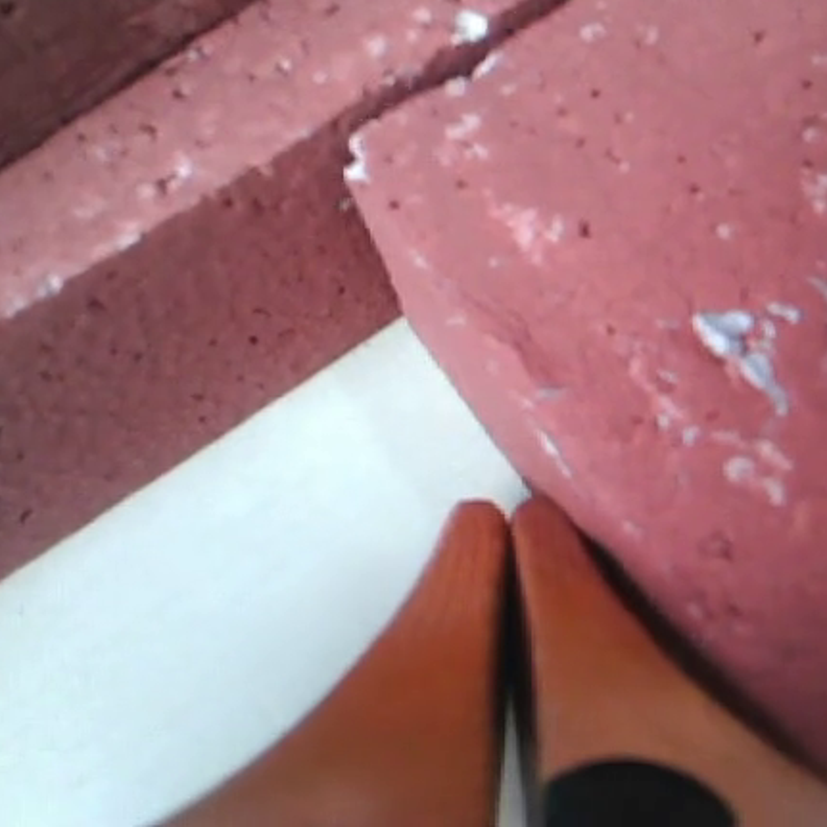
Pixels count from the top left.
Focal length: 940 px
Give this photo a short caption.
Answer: Orange gripper tips beside reddish bricks
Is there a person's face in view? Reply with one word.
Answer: No
Alignment to the back brick at (135, 233), two components please: lateral and vertical.
Answer: 1.6 inches left, then 1.8 inches up.
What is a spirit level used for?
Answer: It is used to check whether a surface is level or upright.
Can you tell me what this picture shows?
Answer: Two orange gripper fingers are held close together beside rough, reddish brick-like pieces with pale flecks, with a plain white surface below.
